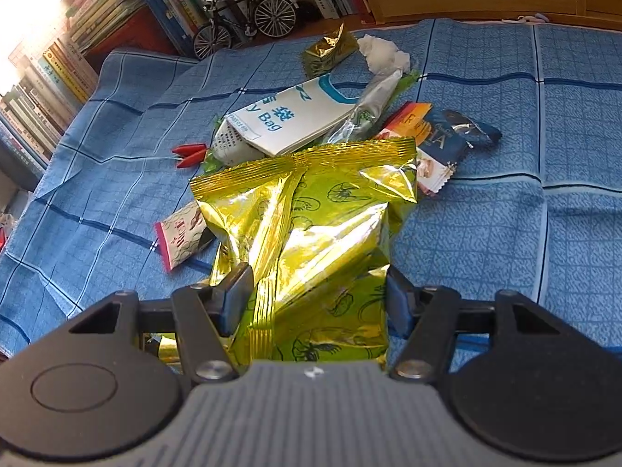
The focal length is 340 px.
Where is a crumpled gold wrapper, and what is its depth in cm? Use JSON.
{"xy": [331, 50], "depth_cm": 33.9}
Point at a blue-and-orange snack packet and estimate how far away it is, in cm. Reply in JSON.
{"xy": [444, 142], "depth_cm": 21.4}
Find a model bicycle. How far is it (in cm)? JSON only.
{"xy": [244, 16], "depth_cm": 46.4}
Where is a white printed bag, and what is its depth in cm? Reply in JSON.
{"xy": [291, 116], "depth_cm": 27.4}
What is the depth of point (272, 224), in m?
0.15
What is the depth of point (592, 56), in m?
0.22
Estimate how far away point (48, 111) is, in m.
0.52
